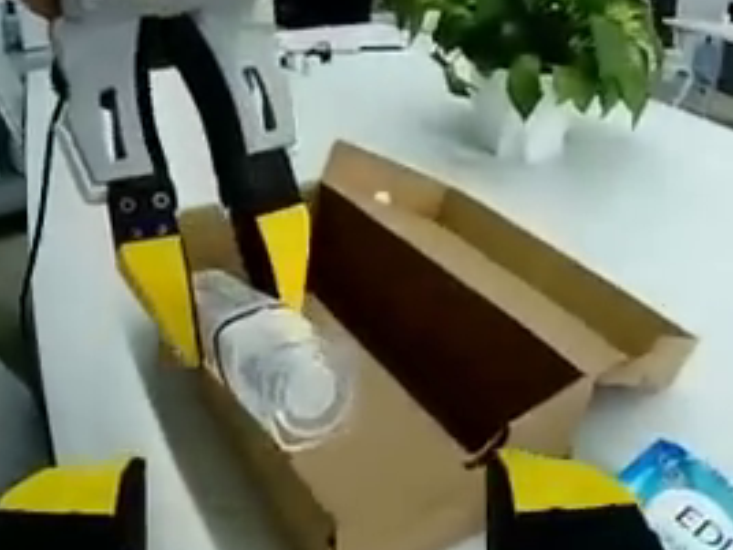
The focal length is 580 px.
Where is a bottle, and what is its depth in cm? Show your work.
Location: (266, 348)
Edge pixels: (228, 386), (302, 316)
Apparent span = √((302 − 228)² + (386 − 316)²) = 102 px
Actual span ≈ 2.9 cm
Distance from the camera = focal length × actual span ÷ apparent span = 580 × 2.9 ÷ 102 = 16.5 cm
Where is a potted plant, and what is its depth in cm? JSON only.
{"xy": [540, 39], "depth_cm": 64.9}
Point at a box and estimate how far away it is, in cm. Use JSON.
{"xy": [480, 335], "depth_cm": 33.1}
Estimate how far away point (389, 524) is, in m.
0.214
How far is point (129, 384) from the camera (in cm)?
39.0
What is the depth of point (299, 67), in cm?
126.0
